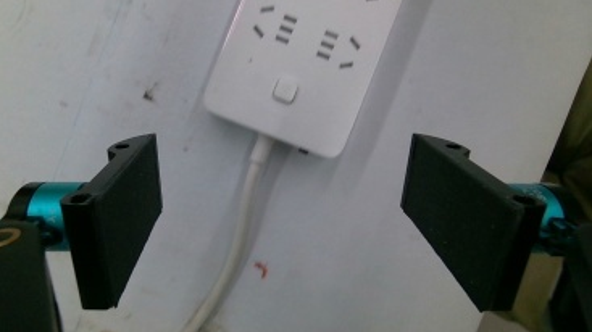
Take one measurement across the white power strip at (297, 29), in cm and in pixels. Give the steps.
Physical span ~ 8.5 cm
Edge pixels: (239, 7), (377, 61)
Apparent span = sqrt((377 - 239)**2 + (61 - 7)**2) = 148 px
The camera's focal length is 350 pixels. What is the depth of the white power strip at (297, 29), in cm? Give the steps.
Distance from the camera = focal length * physical span / apparent span = 350 * 8.5 / 148 = 20.1 cm
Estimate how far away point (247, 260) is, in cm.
23.0
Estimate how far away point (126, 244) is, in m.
0.084
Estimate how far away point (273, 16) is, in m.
0.200
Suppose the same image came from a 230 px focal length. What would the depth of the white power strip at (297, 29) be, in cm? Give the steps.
Distance from the camera = focal length * physical span / apparent span = 230 * 8.5 / 148 = 13.2 cm
